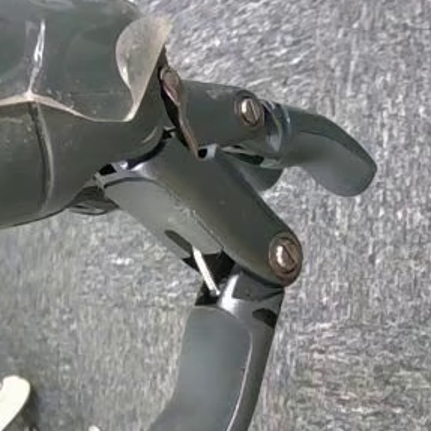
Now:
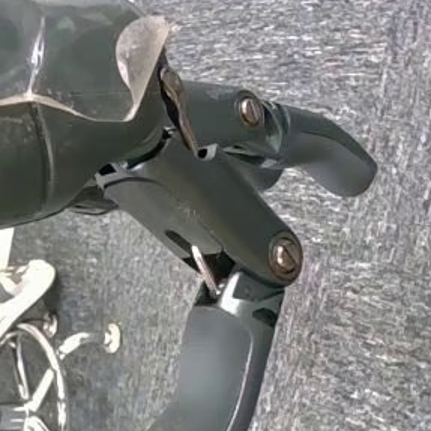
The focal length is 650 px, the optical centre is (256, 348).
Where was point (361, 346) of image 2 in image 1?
[336, 403]
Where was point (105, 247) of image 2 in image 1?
[76, 352]
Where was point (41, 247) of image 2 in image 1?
[13, 364]
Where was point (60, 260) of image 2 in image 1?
[34, 373]
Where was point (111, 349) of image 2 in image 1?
out of view
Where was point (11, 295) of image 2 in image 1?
out of view
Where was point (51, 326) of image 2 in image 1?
out of view
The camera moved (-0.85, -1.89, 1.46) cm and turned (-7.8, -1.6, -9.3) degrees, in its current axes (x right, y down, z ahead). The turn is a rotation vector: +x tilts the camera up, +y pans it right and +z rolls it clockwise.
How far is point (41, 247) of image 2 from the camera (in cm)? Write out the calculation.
Match in image 1: (13, 364)
Lens distortion: small
Without the rotation = (13, 364) rotated by (7.8, 1.6, 9.3) degrees = (39, 238)
Shift in y = 238 - 247 = -9 px, too small to triangulate
Estimated depth: about 118.6 cm
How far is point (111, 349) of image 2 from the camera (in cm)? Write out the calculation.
Match in image 1: out of view, so can't triangulate
Estimated depth: about 102.0 cm
